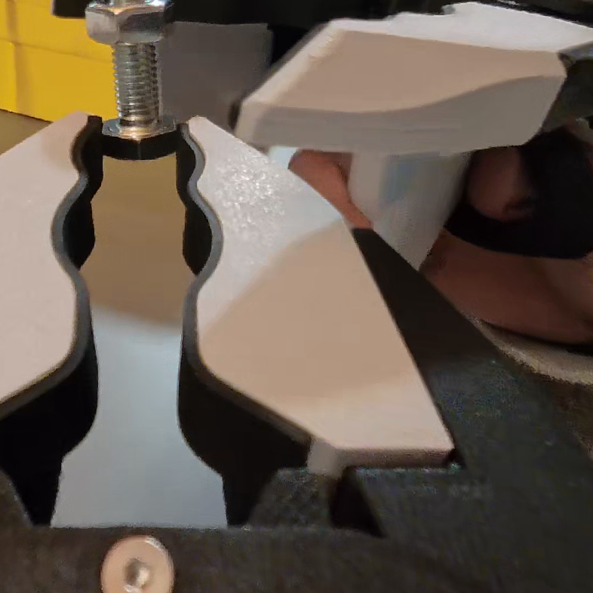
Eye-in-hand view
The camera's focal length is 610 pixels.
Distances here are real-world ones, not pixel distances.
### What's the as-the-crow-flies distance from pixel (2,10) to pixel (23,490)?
25.7 centimetres

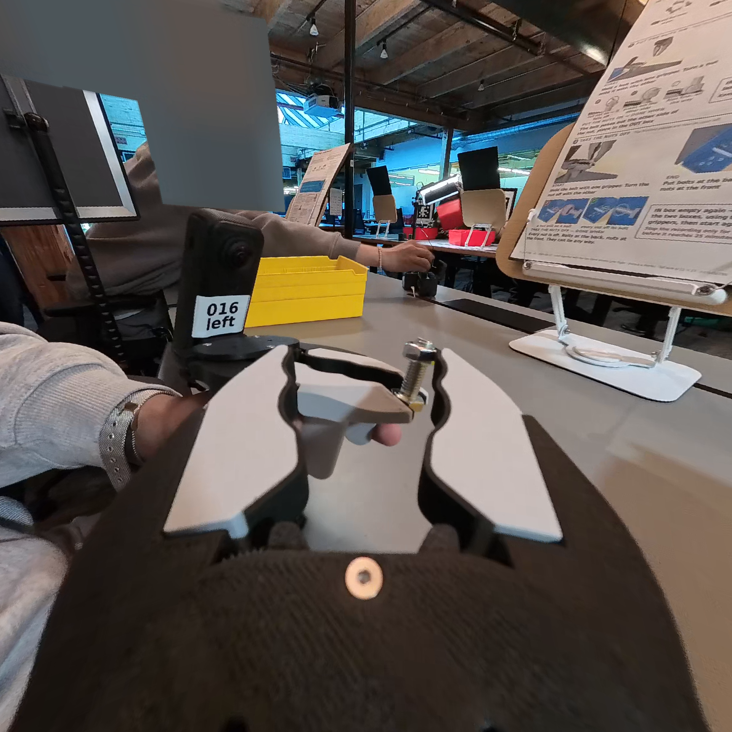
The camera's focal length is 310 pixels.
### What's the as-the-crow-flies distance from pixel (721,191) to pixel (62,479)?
180.3 centimetres

